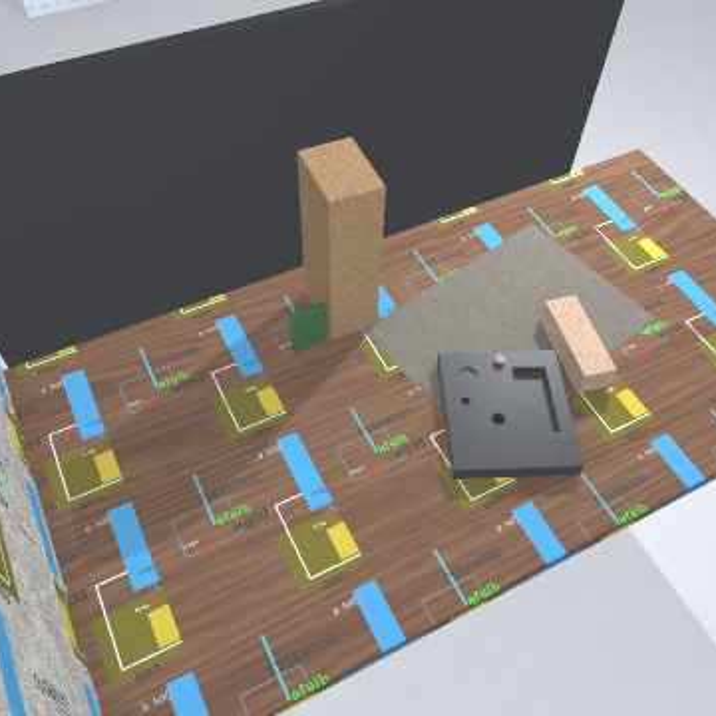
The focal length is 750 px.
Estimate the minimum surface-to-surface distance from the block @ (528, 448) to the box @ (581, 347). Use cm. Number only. 1
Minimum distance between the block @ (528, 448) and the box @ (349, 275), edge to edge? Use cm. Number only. 11
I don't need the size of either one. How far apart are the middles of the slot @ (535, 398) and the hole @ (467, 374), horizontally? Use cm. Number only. 9
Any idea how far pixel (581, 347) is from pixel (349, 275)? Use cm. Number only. 33
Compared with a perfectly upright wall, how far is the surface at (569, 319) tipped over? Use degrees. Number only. 89
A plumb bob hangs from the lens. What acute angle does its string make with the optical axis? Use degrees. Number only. 36
